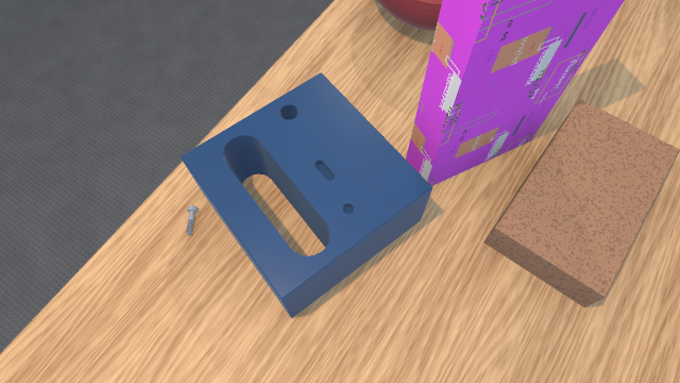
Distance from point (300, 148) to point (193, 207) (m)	0.080
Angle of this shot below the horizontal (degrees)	63
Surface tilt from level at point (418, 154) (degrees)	90
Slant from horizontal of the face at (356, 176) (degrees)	0
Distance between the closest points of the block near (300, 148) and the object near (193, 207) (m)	0.008
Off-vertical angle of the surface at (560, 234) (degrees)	90
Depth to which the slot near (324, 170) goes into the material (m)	0.004
